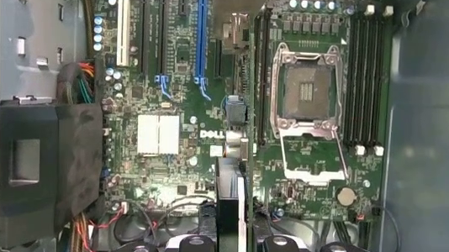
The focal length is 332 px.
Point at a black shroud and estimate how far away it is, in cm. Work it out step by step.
Pixel: (23, 161)
Edges: (24, 105), (24, 243)
Apparent span = 243 - 105 = 138 px
True span ≈ 9.7 cm
Depth = focal length · true span / apparent span = 332 · 9.7 / 138 = 23.3 cm
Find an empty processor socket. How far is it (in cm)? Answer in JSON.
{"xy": [309, 97], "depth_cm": 35.7}
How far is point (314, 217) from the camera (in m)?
0.369
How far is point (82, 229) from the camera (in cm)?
29.8
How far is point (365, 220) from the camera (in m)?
0.368
